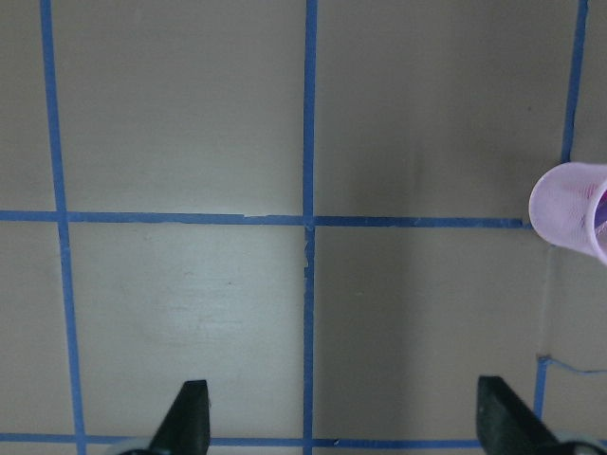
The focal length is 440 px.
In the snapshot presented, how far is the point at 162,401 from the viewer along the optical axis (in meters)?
0.457

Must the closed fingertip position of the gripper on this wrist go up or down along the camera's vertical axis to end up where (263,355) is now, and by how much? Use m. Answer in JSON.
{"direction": "down", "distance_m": 0.072}

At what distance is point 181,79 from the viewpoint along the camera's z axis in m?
0.405

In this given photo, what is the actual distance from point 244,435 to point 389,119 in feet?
1.162

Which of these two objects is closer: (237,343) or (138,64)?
(138,64)

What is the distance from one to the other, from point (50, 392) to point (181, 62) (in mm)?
361

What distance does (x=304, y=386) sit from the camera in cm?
45.4

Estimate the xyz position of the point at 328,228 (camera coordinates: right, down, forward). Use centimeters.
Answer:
(2.2, 0.0, 42.7)

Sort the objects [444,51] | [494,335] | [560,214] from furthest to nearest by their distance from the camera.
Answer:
[494,335]
[444,51]
[560,214]

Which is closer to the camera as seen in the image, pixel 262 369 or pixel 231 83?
pixel 231 83

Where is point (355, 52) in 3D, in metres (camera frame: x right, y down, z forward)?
(0.045, -0.161, 0.401)

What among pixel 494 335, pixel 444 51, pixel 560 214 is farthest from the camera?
pixel 494 335

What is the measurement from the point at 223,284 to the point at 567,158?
13.86 inches

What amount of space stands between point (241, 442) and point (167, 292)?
17.9cm

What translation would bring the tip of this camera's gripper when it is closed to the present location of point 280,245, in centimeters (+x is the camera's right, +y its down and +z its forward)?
(-3.8, -4.2, 27.0)

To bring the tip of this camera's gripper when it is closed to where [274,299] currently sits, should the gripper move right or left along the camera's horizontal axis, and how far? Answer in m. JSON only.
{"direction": "left", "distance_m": 0.044}

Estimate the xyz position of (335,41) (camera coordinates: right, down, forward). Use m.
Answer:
(0.027, -0.171, 0.399)

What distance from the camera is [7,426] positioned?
462 millimetres

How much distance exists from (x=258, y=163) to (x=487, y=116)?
0.719 ft

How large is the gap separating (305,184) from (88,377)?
300mm

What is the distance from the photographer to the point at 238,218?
0.426m

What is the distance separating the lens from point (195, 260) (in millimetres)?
433

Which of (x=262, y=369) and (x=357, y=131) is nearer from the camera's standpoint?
(x=357, y=131)

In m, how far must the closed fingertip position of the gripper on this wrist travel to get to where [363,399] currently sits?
0.323

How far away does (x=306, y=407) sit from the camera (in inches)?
18.03

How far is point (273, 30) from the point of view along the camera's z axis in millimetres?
398

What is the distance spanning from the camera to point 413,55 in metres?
0.401
